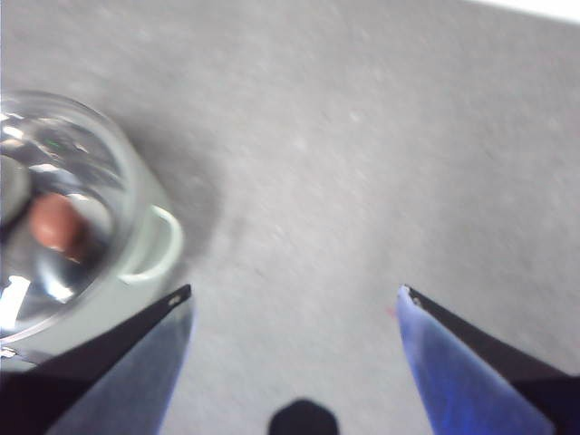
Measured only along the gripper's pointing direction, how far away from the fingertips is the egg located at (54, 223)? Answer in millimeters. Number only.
256
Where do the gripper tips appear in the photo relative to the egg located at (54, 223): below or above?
below
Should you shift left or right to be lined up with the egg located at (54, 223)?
left
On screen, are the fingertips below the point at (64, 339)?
no
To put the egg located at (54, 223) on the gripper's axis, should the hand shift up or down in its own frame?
down
